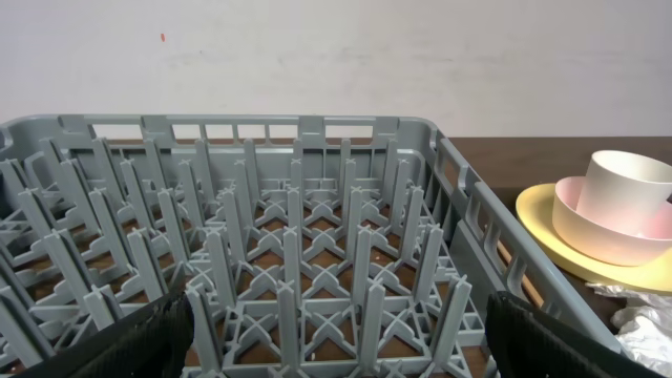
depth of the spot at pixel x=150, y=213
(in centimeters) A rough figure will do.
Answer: Approx. 35 cm
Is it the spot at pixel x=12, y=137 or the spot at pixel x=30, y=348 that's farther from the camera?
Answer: The spot at pixel x=12, y=137
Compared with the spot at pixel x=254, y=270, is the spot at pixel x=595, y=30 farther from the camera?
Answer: Yes
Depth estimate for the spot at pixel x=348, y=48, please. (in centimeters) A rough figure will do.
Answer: Approx. 55 cm
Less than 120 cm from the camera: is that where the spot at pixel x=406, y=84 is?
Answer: Yes
